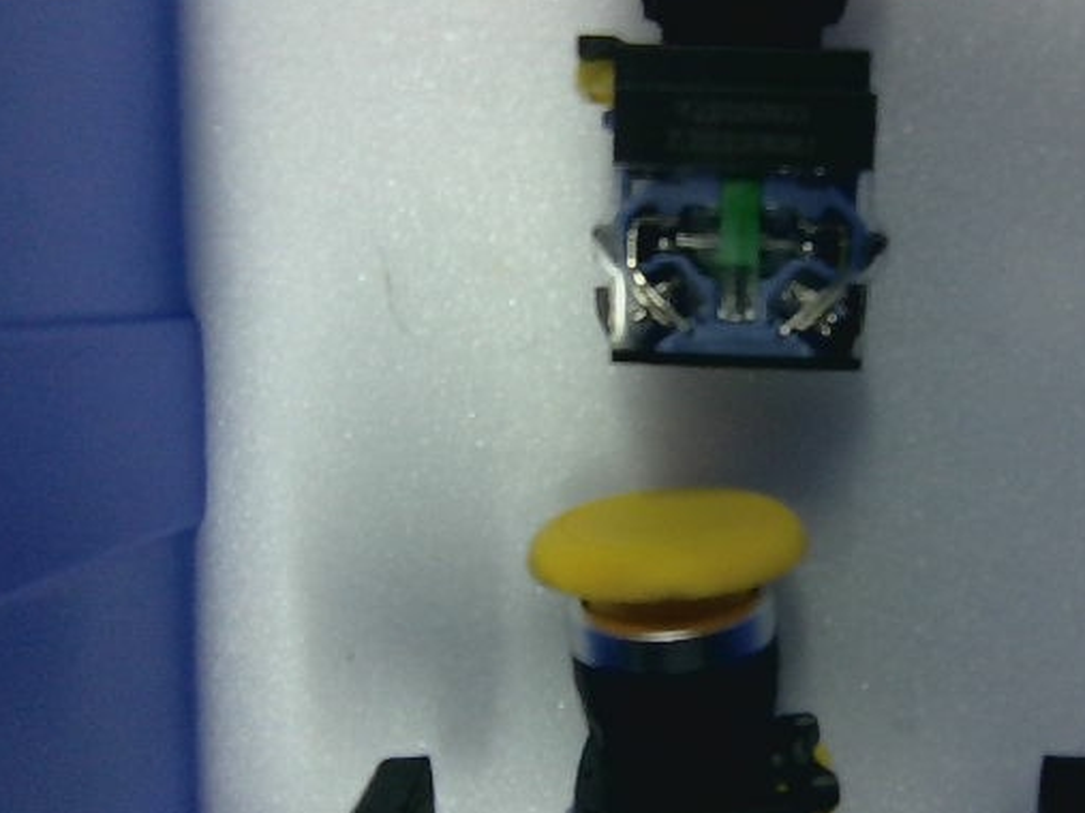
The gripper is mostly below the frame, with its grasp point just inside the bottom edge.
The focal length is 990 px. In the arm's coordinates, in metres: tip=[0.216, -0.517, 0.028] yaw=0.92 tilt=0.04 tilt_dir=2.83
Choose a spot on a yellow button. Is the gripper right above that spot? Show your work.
Yellow button: at (668, 557)
Spot straight below the gripper: (746, 777)
Gap right in the picture ≈ -0.011 m
Gap up in the picture ≈ 0.039 m
Picture right, in the arm's axes = (cos(yaw), sin(yaw)) = (cos(0.92), sin(0.92)) = (0.606, 0.796)
Picture up, in the arm's axes = (-sin(yaw), cos(yaw)) = (-0.796, 0.606)
Move = gap right × picture right + gap up × picture up = -0.011 × (0.606, 0.796) + 0.039 × (-0.796, 0.606) = (-0.038, 0.015) m
New position = tip + move = (0.216, -0.517) + (-0.038, 0.015) = (0.178, -0.502) m
Distance to move = √((-0.038)² + 0.015²) = 0.041 m
Lined up (within 0.02 m)? 0.041 ≥ 0.02, so no
